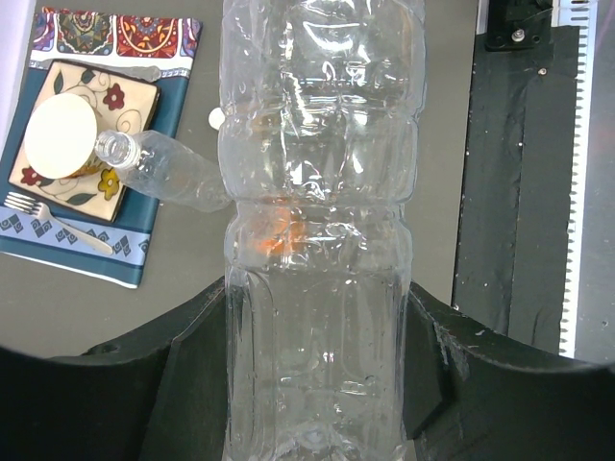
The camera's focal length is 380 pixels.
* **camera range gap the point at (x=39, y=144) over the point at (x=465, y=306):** 67 mm
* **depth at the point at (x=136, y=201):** 537 mm
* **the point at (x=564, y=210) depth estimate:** 417 mm
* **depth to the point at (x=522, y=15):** 441 mm
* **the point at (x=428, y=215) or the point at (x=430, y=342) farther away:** The point at (x=428, y=215)
